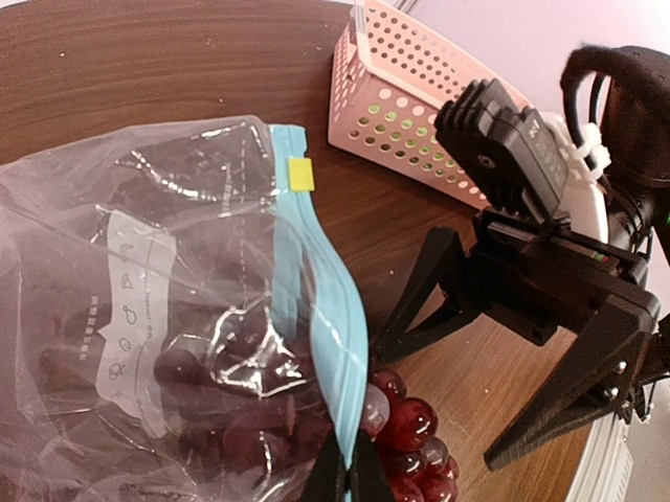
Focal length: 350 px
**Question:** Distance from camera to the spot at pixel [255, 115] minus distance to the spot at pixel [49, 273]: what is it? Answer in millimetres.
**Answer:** Approximately 129 millimeters.

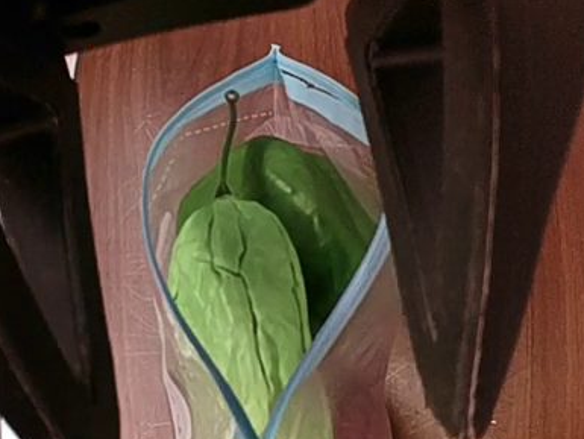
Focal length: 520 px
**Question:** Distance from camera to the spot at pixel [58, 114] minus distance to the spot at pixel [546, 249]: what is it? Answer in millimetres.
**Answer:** Approximately -217 millimeters.

